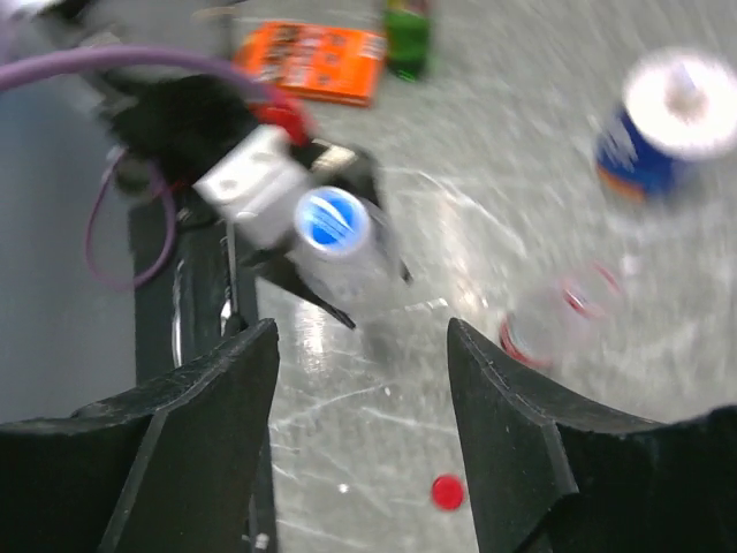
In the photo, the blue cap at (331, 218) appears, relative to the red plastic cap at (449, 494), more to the left.
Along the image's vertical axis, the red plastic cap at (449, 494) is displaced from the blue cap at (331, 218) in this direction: down.
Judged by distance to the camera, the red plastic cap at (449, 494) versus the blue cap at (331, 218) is farther.
